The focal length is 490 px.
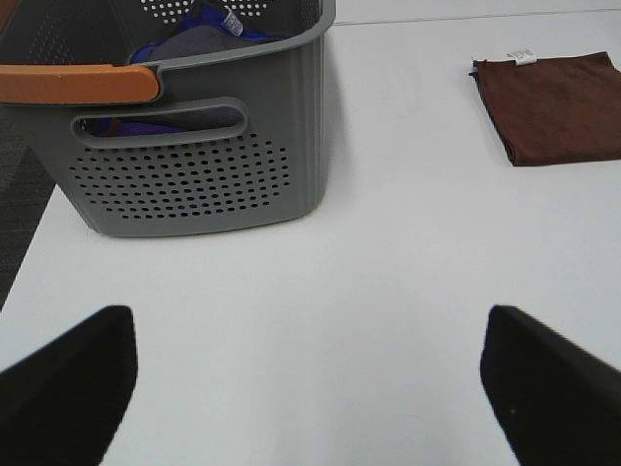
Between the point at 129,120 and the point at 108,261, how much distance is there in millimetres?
153

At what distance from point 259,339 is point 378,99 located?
30.9 centimetres

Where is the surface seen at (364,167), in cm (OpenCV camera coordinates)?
(5.4, -6.5, 48.4)

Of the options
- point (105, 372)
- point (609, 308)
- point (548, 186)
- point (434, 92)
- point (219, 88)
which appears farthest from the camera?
point (434, 92)

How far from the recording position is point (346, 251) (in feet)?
1.394

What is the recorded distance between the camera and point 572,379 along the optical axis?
88mm

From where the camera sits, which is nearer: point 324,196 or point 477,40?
point 324,196

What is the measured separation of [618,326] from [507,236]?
0.104 metres

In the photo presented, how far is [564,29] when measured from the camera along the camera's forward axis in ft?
1.987

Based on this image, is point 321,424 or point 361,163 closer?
point 321,424

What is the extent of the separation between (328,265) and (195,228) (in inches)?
4.84

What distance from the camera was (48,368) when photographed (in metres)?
0.087

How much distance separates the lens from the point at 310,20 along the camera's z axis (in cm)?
43.2

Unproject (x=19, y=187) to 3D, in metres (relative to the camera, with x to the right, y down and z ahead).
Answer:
(-0.921, -0.144, 1.548)

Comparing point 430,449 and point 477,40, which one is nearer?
point 430,449

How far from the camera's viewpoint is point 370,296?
39.7 cm

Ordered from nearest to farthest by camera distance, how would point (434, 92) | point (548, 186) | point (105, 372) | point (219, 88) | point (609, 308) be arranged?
1. point (105, 372)
2. point (219, 88)
3. point (609, 308)
4. point (548, 186)
5. point (434, 92)

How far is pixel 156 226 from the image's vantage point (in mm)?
429

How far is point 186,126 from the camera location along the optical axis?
34.9 cm

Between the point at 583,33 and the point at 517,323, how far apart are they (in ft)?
2.066

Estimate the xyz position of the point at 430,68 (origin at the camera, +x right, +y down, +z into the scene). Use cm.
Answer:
(14.3, -19.7, 57.6)

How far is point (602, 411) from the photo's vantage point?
0.079m

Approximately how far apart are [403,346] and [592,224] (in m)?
0.206
